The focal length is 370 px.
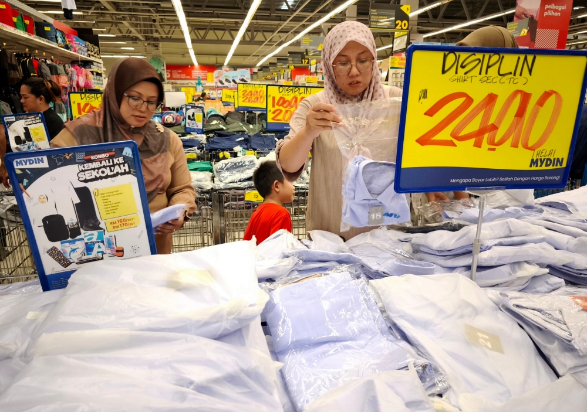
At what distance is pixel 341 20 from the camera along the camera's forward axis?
1942 centimetres

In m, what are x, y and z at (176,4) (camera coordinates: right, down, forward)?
(-3.01, -5.19, 9.48)

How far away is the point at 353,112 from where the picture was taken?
4.76 feet

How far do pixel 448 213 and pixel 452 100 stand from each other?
0.67m

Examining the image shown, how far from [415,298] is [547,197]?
4.20 feet

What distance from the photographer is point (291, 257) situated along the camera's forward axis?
1.23 m

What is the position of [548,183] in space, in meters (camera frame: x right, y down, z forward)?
(0.84, -0.08, 1.22)

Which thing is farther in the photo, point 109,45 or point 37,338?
point 109,45

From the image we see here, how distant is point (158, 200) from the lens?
199cm

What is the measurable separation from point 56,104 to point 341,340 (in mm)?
7916

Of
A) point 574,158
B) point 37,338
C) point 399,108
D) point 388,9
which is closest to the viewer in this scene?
point 37,338

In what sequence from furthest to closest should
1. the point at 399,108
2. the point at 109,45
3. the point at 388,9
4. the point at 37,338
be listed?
the point at 109,45, the point at 388,9, the point at 399,108, the point at 37,338

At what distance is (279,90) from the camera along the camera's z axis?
16.6ft

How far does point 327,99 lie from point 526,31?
26.3ft

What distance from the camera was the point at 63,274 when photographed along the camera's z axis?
3.41 ft

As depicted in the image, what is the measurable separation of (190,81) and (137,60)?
30486 millimetres

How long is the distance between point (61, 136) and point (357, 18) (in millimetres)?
19934

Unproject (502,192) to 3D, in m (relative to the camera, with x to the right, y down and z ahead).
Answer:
(1.03, -0.07, 1.82)

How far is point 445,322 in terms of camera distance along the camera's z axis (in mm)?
955

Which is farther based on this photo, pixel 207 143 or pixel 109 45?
pixel 109 45

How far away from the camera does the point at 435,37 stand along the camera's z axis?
25.6 meters

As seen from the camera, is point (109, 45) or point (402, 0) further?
point (109, 45)

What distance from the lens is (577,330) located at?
0.89 meters
